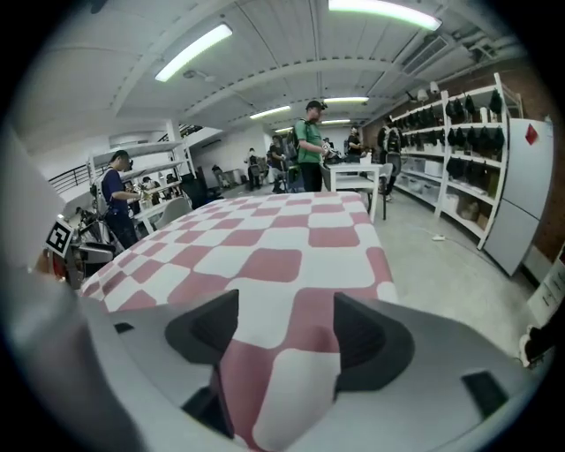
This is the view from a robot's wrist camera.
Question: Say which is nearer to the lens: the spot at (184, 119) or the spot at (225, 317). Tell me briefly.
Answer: Pretty sure it's the spot at (225, 317).

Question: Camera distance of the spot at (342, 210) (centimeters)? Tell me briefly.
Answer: Roughly 31.8 cm from the viewpoint.

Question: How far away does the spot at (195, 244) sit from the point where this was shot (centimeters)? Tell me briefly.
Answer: Somewhere near 27.3 cm.

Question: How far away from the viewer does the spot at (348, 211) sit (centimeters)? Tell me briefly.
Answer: I'd estimate 31.0 cm.

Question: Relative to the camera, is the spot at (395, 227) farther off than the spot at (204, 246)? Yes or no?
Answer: yes

